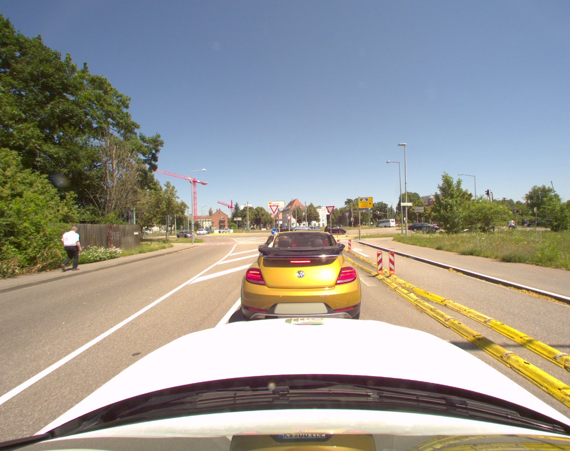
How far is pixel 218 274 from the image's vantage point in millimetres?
8435

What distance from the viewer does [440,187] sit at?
899 inches

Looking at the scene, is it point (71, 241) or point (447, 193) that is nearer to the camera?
point (71, 241)

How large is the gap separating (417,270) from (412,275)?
98 cm

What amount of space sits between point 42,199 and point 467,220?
30514 mm

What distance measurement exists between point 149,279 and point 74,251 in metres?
4.76

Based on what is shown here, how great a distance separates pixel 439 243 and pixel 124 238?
64.8 ft

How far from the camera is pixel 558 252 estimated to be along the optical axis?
813cm

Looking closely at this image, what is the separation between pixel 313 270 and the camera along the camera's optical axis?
3.41m

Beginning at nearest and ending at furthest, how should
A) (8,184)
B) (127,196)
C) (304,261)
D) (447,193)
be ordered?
(304,261) < (8,184) < (127,196) < (447,193)

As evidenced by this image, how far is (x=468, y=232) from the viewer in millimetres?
20511

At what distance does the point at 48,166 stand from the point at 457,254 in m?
24.0

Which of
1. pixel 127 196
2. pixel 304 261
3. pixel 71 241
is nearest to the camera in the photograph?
pixel 304 261

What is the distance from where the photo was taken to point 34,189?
13.4m

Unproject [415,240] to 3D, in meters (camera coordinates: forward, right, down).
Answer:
(16.00, 8.85, 1.02)

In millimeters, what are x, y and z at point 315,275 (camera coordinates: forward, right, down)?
(3349, 434, 679)

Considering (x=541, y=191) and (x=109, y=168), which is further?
(x=541, y=191)

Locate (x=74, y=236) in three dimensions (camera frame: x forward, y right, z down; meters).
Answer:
(10.61, -8.48, 0.43)

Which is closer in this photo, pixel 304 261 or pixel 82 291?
pixel 304 261

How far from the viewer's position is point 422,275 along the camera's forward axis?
7098mm

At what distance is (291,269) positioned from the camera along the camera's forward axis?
3460 mm

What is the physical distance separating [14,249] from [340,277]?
42.8 ft

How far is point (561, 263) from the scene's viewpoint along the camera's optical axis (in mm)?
6638
